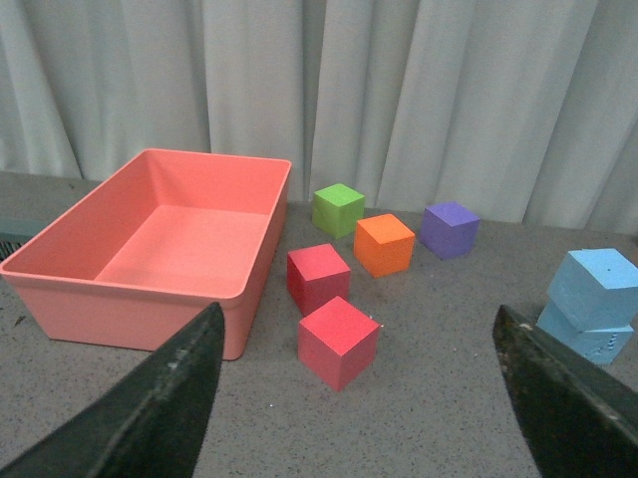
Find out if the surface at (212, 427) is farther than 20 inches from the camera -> No
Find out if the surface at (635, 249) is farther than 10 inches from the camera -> Yes
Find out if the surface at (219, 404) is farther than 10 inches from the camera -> Yes
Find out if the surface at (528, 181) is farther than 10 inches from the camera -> Yes
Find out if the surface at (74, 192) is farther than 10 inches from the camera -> Yes
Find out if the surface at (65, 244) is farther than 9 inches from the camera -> Yes
